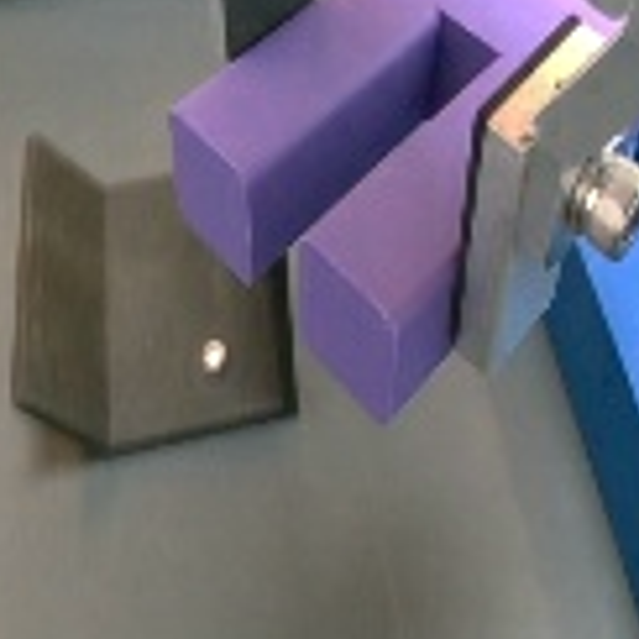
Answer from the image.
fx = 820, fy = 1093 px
Between pixel [479, 269] and pixel [164, 547], what's the distance, in meters? 0.219
Is pixel [233, 23] nearer the camera than pixel [400, 610], or is it the reverse? pixel [233, 23]
Which of these is closer to the viewer: pixel [479, 269] or pixel [164, 547]? pixel [479, 269]
What's the distance from my viewpoint to pixel [170, 557], in meters? 0.308
